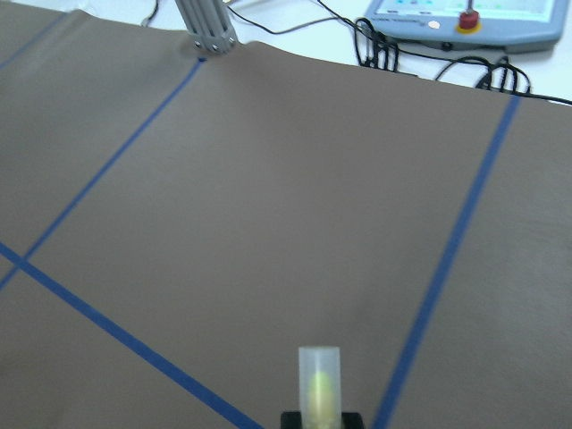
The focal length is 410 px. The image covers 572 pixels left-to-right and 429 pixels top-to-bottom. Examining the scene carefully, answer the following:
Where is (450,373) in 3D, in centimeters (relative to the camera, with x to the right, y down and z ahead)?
(11.9, 11.6, 29.8)

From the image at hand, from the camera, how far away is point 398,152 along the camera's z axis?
1.399ft

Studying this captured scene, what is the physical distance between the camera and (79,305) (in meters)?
0.406

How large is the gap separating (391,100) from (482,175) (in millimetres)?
140

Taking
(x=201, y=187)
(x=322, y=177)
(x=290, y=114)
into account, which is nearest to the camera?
(x=322, y=177)

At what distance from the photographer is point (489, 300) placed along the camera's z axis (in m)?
0.321

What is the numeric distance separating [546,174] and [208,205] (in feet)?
1.076

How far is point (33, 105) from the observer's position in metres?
0.644

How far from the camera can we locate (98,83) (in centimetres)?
63.8

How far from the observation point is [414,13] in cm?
68.5

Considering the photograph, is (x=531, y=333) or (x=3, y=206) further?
(x=3, y=206)

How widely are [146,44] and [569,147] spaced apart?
2.002ft

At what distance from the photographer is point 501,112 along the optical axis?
1.397ft

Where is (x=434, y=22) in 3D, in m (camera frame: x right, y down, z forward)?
(0.238, -0.305, 0.660)

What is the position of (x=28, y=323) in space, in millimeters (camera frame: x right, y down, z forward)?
(-256, 109, 408)

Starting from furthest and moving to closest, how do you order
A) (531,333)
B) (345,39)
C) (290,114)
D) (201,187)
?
1. (345,39)
2. (290,114)
3. (201,187)
4. (531,333)

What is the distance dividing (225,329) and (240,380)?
0.046 meters

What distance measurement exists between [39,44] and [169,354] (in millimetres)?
696

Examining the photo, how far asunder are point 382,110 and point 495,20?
32.1cm

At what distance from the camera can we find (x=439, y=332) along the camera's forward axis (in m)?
0.316

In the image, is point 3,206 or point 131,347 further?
point 3,206

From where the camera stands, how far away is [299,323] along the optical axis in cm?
34.5

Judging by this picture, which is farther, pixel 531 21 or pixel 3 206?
pixel 531 21
